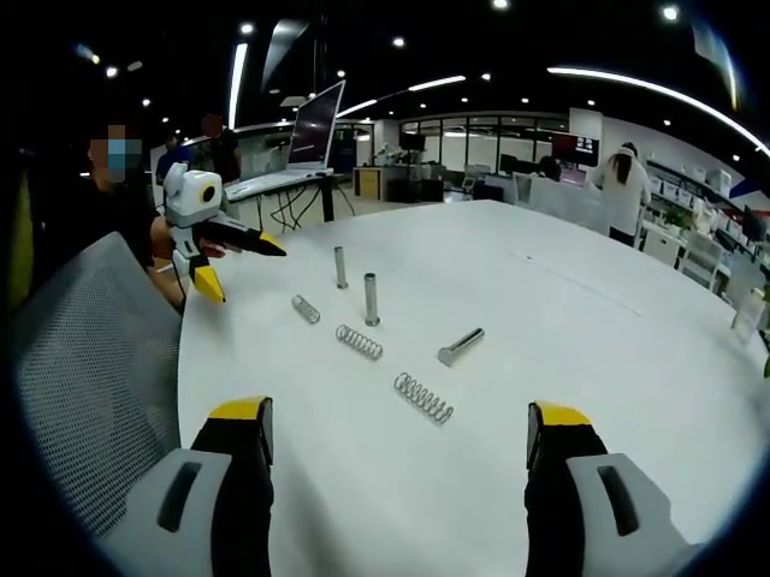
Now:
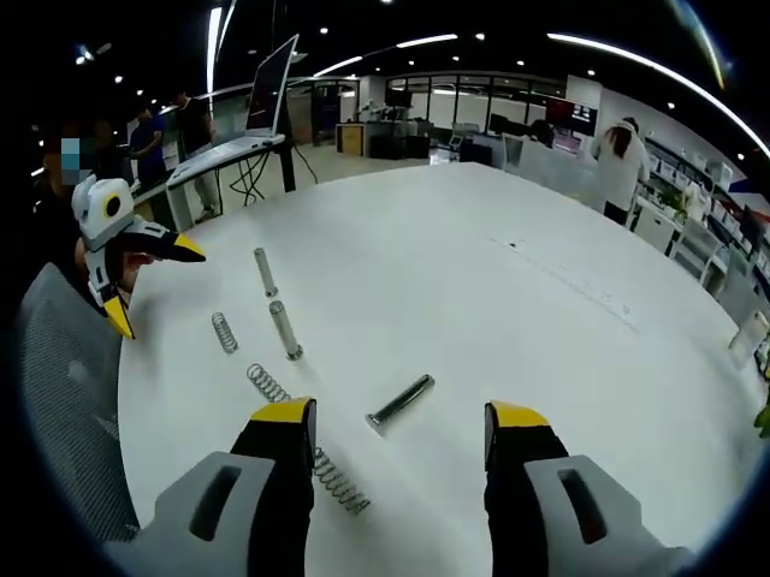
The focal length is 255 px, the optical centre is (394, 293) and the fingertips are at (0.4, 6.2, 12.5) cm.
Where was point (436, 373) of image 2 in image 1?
[484, 328]
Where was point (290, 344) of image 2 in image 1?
[373, 313]
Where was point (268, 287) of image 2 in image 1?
[341, 281]
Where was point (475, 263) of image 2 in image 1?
[503, 270]
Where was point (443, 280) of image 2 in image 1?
[480, 280]
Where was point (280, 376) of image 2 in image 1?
[363, 336]
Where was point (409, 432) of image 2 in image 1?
[469, 367]
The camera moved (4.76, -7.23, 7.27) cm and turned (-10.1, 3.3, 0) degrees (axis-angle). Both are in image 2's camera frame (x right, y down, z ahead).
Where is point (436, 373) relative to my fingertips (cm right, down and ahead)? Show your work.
Match in image 1: (484, 328)
Lens distortion: small
Corrected for the turn = (484, 328) rotated by (10.1, -3.3, 0) degrees = (467, 283)
Parallax in y = 283 - 373 = -90 px
Pixels from centre = 283 - 293 = -10 px
Depth = (focal length * move down - pixels from centre * move ahead) / parallax = (255 * (-7.23) - (-10) * 7.27) / (-90) = (-1843.65 - (-72.7)) / (-90) = -1770.95 / (-90) = 19.7 cm
Right of the camera: about 3.3 cm
Down from the camera: about 6.4 cm
Offset = (right, down, depth) - fingertips = (3.3, 6.4, 19.7) - (0.4, 6.2, 12.5) = (2.9, 0.2, 7.2) cm
Between the fingers? no
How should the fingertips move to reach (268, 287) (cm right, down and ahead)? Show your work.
Match in image 1: (341, 281)
Lens distortion: too large to triangulate
Estimated depth: about 26.5 cm
Right of the camera: about -14.3 cm
Down from the camera: about -0.7 cm
Offset = (right, down, depth) - fingertips = (-14.3, -0.7, 26.5) - (0.4, 6.2, 12.5) = (-14.7, -6.9, 14.0) cm
Between the fingers? no
